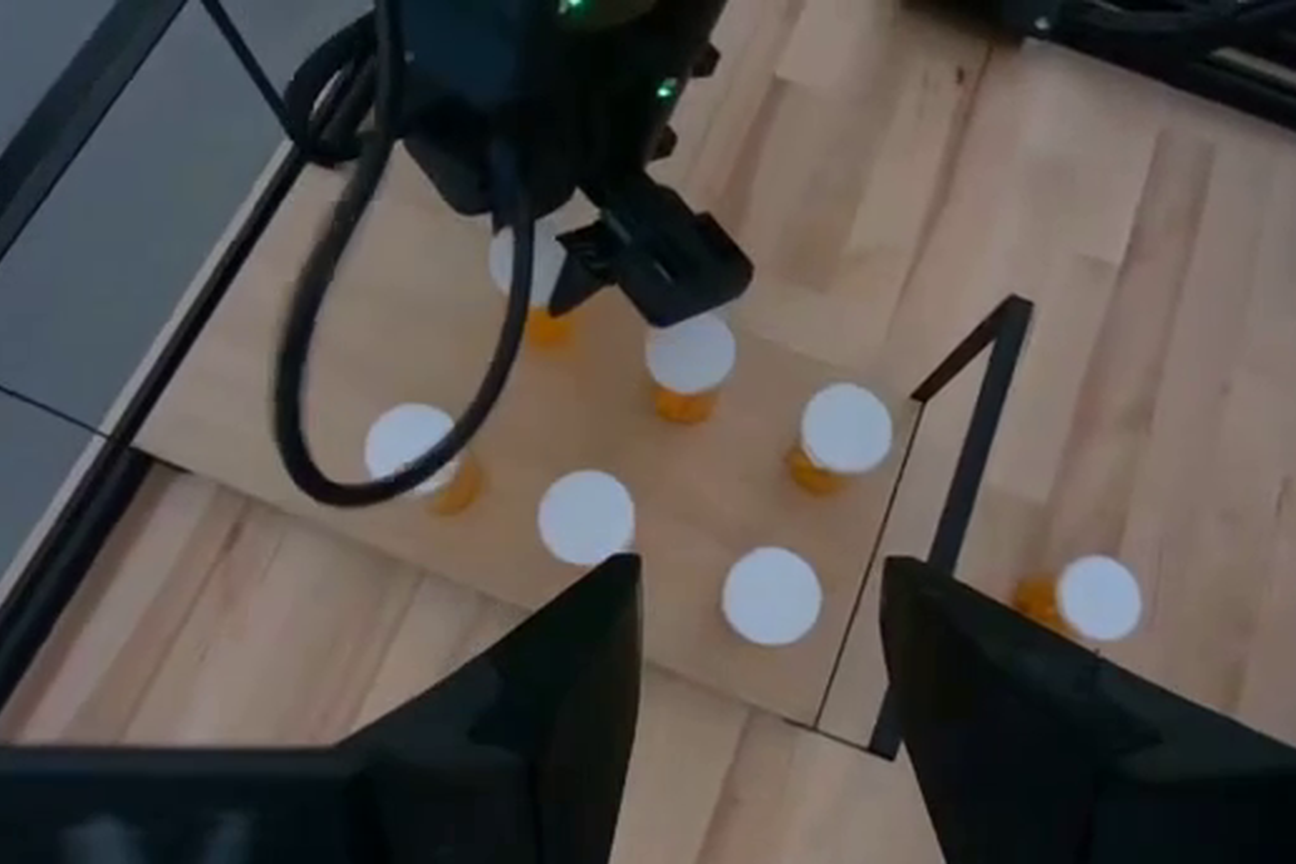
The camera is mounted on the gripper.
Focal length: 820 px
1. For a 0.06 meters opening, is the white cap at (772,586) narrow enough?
Yes.
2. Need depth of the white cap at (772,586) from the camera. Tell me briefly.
Somewhere near 0.381 meters.
